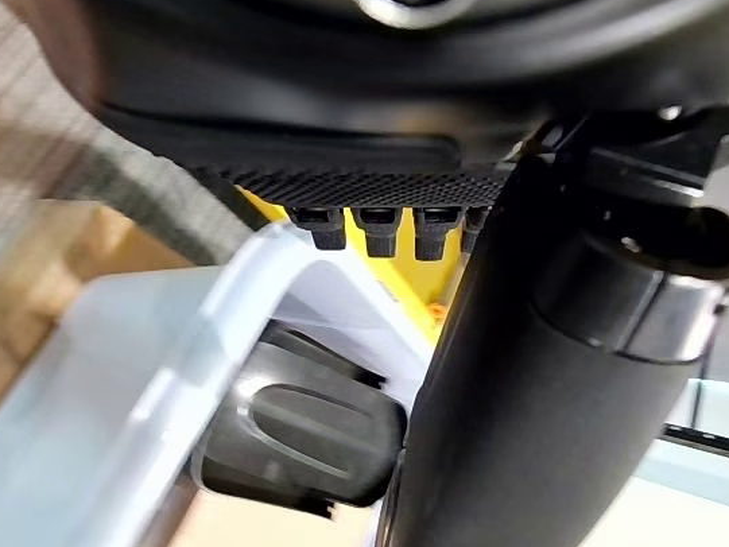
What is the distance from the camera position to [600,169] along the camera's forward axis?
52 millimetres

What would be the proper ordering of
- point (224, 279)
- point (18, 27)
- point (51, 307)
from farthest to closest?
point (18, 27), point (51, 307), point (224, 279)

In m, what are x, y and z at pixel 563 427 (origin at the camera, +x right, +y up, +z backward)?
(0.030, -0.023, -0.057)

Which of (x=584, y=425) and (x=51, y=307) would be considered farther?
(x=51, y=307)

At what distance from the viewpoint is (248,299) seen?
0.770 ft

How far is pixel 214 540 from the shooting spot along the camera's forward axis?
0.332m

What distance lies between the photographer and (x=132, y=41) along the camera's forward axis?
0.171ft

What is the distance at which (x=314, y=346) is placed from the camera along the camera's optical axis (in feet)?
1.132

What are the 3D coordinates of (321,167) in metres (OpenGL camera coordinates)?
(-0.006, 0.016, -0.065)

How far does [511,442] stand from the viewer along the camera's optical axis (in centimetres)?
6.1

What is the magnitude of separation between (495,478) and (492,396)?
15 mm

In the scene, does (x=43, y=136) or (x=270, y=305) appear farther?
(x=43, y=136)

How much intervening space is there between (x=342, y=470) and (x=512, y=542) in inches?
14.66

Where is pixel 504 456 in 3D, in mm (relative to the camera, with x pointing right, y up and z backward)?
(22, -29, -62)

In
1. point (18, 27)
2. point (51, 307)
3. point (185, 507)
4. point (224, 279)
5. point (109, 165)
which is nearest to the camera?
point (224, 279)

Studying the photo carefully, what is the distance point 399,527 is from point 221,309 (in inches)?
6.97

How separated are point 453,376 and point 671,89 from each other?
49 mm

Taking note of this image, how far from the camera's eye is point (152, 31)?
0.051 m

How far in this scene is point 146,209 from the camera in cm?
63.1

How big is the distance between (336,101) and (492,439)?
5.5 cm

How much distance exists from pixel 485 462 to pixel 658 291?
3.7cm

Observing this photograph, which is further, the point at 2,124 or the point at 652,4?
the point at 2,124

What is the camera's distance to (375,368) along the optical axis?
1.372 feet
